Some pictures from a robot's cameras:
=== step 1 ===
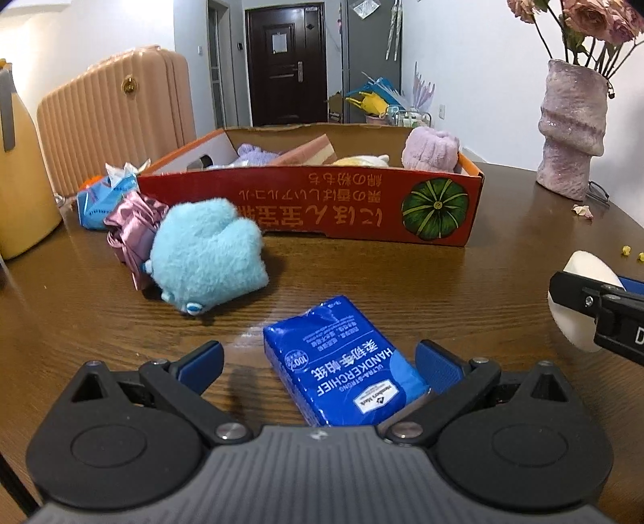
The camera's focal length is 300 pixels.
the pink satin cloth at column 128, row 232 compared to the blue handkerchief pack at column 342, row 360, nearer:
the blue handkerchief pack
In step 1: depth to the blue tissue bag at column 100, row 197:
32.4 cm
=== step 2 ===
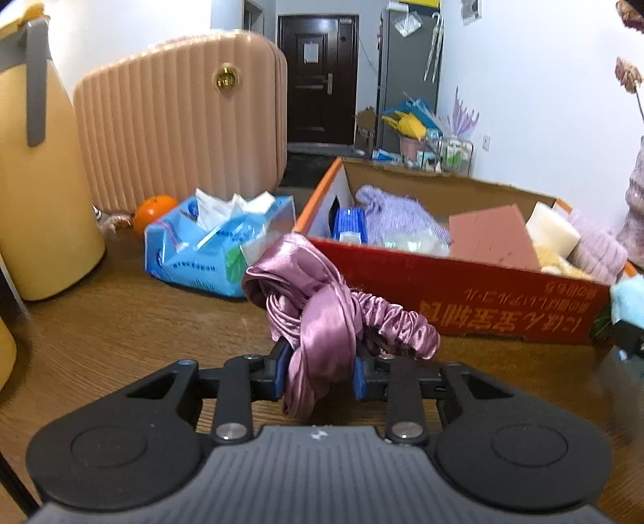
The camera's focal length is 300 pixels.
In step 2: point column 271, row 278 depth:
13.8 cm
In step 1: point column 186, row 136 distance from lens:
47.0 cm
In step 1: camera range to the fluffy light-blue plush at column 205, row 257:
19.1 cm
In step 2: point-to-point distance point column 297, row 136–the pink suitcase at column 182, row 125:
457.7 cm
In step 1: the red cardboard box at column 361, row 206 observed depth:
25.0 cm
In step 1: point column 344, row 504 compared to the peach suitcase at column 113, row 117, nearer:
point column 344, row 504
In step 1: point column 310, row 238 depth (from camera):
27.8 cm
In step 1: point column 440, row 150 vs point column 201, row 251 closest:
point column 201, row 251
